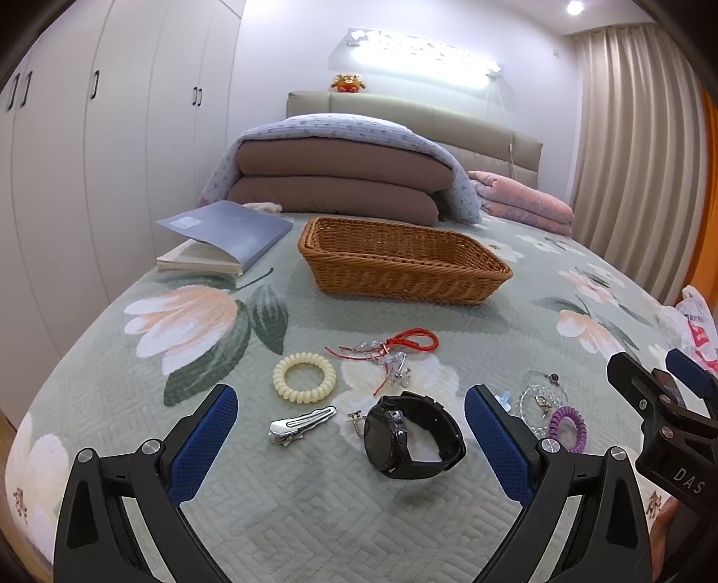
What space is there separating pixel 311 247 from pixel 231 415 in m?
0.24

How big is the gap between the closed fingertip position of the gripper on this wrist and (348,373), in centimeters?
11.3

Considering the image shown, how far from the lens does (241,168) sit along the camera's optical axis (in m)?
0.66

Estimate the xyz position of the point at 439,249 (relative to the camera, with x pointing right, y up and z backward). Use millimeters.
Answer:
(154, 103, -475)

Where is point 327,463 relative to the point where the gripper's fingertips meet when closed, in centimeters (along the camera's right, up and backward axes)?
(-1.7, -7.0, -3.4)

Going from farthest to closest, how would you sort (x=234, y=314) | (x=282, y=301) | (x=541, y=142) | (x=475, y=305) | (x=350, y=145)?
(x=541, y=142), (x=350, y=145), (x=475, y=305), (x=282, y=301), (x=234, y=314)

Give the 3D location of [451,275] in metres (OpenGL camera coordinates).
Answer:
(0.118, 0.038, -0.319)

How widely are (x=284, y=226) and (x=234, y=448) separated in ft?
1.57

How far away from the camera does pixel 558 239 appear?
3.613 feet

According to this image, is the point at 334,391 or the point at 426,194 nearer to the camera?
the point at 334,391

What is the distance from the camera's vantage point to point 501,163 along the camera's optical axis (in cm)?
159.4

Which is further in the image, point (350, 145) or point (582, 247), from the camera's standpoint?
point (582, 247)

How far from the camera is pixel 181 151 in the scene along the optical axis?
1162 millimetres

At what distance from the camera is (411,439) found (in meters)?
0.19

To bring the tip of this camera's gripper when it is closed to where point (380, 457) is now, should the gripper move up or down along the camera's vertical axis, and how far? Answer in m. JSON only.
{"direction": "down", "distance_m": 0.060}

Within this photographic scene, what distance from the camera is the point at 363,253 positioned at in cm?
46.2

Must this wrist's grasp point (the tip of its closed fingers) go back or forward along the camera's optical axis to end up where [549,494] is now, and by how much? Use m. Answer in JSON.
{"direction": "back", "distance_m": 0.088}

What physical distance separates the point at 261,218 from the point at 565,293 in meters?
0.67

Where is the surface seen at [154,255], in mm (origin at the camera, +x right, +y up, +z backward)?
(-1009, 260, -1128)

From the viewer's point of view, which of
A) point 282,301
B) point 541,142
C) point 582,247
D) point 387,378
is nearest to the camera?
point 387,378

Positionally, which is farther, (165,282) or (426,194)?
(426,194)

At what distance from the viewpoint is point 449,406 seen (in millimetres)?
218

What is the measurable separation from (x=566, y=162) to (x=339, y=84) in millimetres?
1981

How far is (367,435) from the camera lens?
175 mm

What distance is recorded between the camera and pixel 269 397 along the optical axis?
0.21m

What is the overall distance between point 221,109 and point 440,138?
61.02 inches

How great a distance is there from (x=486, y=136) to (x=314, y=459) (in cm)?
208.5
